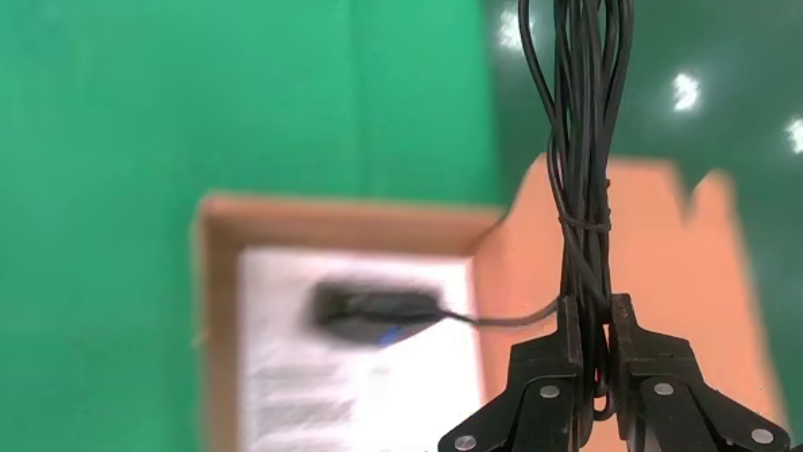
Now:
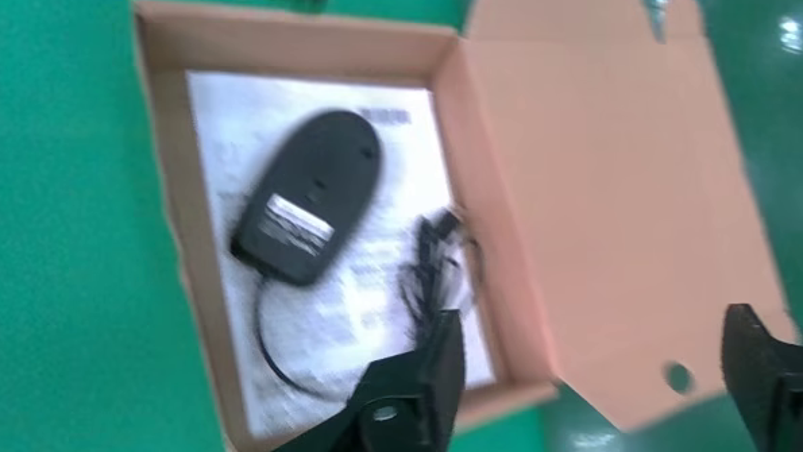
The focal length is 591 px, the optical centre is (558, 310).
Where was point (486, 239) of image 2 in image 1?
hidden
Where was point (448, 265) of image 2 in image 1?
hidden
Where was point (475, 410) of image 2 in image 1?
out of view
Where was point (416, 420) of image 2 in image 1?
on the gripper
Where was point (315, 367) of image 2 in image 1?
out of view
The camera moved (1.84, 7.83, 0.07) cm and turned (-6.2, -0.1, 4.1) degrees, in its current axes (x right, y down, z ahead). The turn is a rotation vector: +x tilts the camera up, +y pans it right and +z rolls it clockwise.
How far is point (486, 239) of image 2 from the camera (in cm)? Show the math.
Match in image 1: hidden, so can't triangulate
Estimated depth: about 38.7 cm
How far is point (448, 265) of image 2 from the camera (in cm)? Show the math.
Match in image 1: hidden, so can't triangulate
Estimated depth: about 38.7 cm
